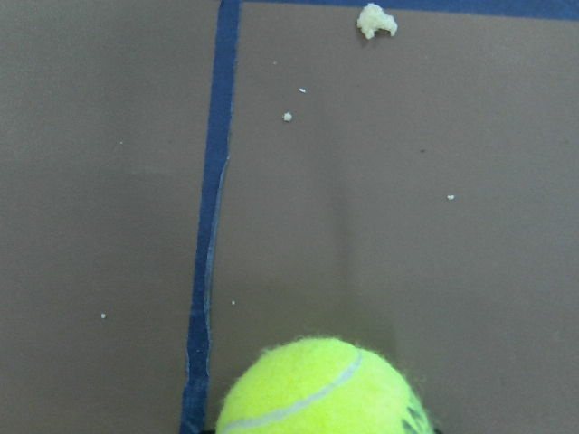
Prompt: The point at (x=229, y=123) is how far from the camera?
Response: Somewhere near 7.1 in.

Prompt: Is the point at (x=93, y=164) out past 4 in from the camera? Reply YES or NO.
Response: YES

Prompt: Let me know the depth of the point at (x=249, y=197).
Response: That's 7.0 in.

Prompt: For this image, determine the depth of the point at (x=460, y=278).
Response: About 6.8 in from the camera.

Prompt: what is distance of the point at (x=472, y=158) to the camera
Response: Approximately 6.9 in.

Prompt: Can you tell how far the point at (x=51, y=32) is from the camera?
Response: Depth: 7.3 in.

